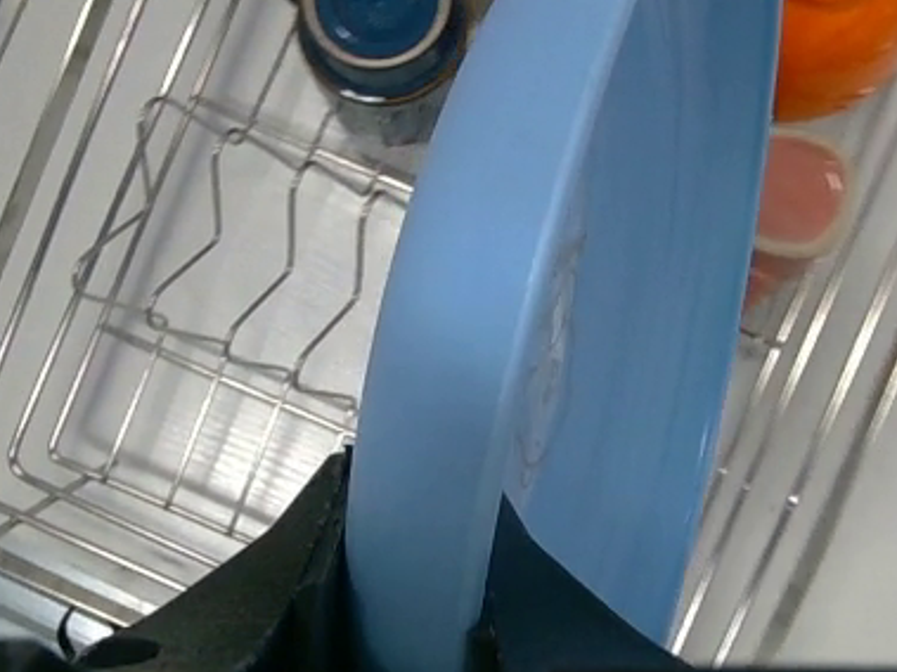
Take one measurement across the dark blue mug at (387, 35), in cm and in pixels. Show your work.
True span ~ 6.0 cm
Opposite edges: (308, 68), (464, 4)
Span in the image = sqrt((464 - 308)**2 + (68 - 4)**2) = 169 px
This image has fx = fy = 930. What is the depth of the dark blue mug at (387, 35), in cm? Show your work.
Depth = focal length * true span / span in the image = 930 * 6.0 / 169 = 33.0 cm
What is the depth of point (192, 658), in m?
0.074
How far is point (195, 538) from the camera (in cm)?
43.4
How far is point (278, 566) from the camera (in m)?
0.099
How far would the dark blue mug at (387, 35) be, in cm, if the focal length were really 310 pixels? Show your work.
Depth = focal length * true span / span in the image = 310 * 6.0 / 169 = 11.0 cm
